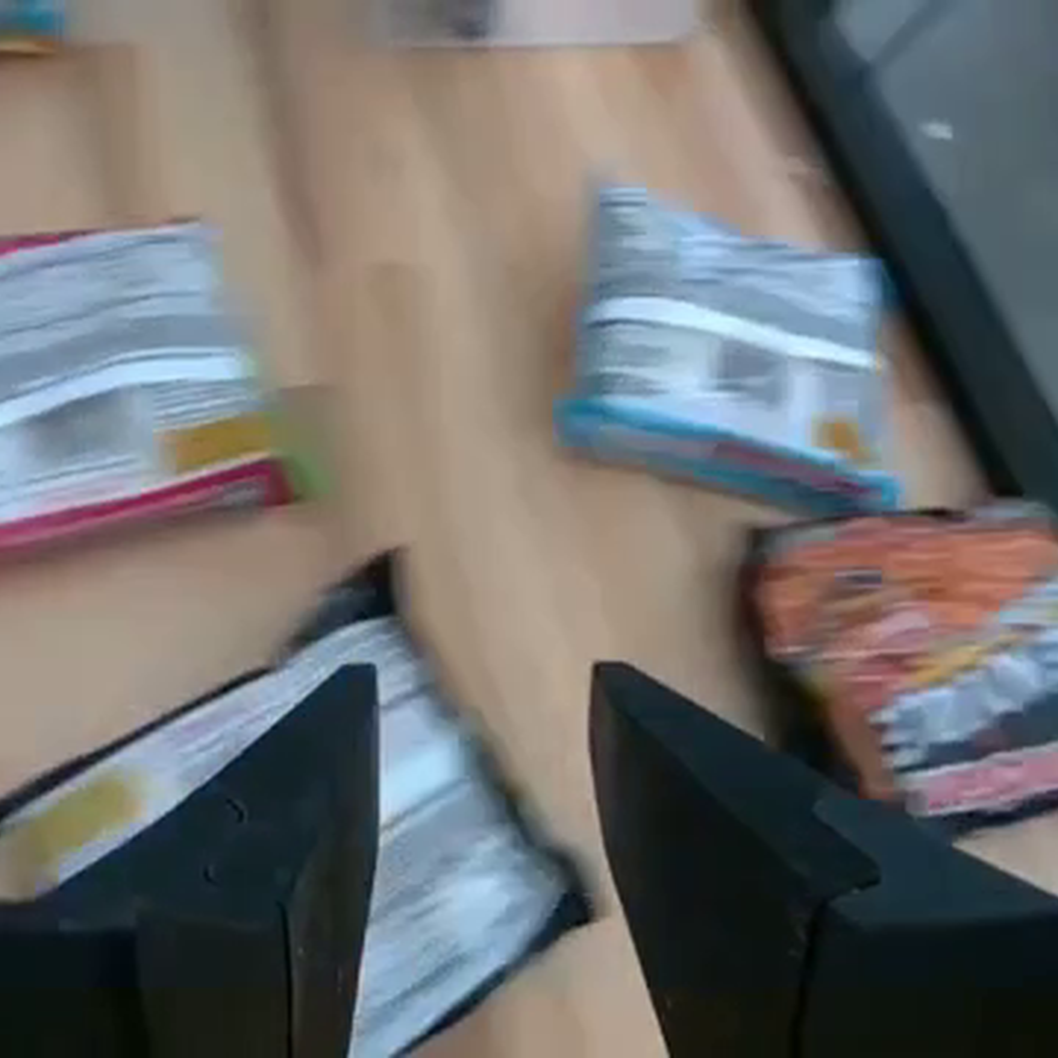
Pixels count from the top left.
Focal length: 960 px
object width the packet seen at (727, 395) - 0.118 m.
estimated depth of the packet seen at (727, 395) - 0.335 m.
